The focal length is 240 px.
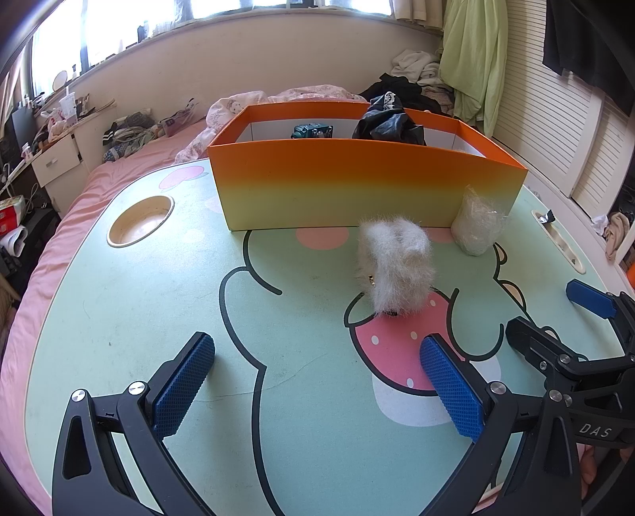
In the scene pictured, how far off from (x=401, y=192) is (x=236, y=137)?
0.139 meters

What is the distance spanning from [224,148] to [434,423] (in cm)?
18.2

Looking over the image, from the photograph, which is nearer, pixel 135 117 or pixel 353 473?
pixel 353 473

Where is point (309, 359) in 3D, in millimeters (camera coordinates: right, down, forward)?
(-3, 44, 113)

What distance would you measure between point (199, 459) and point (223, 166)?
0.517 ft

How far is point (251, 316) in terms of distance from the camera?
128 millimetres

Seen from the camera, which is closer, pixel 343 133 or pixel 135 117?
pixel 343 133

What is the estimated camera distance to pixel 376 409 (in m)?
0.095

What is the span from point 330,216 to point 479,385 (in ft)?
0.442

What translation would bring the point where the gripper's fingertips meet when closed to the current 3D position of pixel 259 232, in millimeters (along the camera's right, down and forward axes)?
(-40, -61, 43)

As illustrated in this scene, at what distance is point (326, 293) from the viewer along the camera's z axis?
138mm

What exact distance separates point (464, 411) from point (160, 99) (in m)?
1.515

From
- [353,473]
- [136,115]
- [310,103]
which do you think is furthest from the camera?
[136,115]

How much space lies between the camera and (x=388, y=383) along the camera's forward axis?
103 mm

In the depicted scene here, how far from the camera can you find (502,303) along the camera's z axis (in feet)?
0.427

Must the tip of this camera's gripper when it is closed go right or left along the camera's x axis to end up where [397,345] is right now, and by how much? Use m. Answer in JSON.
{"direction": "right", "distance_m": 0.043}

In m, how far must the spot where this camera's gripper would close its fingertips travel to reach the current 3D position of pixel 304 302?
0.017

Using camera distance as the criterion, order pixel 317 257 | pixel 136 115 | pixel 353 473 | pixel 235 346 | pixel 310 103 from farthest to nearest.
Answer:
1. pixel 136 115
2. pixel 310 103
3. pixel 317 257
4. pixel 235 346
5. pixel 353 473

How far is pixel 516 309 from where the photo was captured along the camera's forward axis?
0.126 meters

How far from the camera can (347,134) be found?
0.227 m

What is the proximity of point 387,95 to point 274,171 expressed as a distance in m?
0.121

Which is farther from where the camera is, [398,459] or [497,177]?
[497,177]

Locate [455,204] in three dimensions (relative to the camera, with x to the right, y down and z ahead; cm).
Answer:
(10.3, -4.7, 15.5)

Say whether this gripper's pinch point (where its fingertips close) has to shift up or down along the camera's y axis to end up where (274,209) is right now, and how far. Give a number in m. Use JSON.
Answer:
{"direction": "up", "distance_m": 0.074}

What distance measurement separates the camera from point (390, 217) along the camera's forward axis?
0.166m

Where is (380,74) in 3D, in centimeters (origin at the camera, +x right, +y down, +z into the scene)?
(35.5, -104.8, 98.5)

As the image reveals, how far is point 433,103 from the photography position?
834 mm
